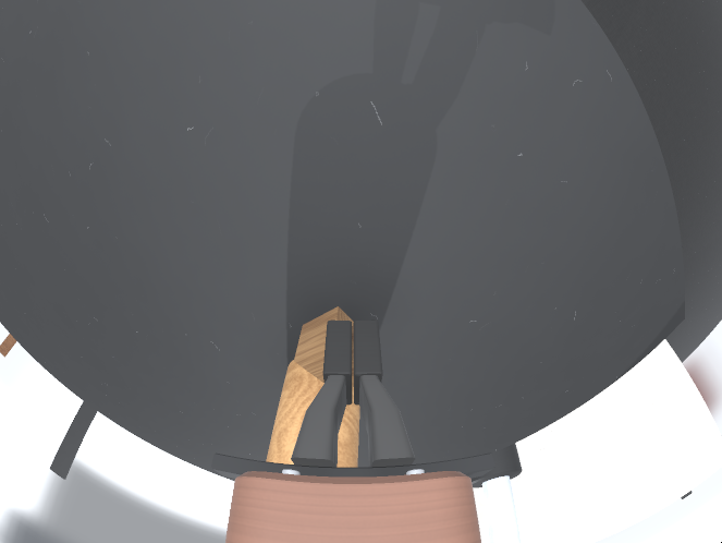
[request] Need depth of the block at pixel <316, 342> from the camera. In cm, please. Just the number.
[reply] 13.6
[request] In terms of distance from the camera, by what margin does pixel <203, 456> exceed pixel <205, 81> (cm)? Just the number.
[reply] 28.2
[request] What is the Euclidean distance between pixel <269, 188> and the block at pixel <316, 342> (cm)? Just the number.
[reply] 7.5
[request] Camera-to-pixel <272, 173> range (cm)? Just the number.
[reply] 10.8
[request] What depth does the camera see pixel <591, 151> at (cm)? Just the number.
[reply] 9.3
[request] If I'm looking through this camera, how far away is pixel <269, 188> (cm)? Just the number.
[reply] 11.2
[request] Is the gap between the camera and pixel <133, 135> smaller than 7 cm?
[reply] no
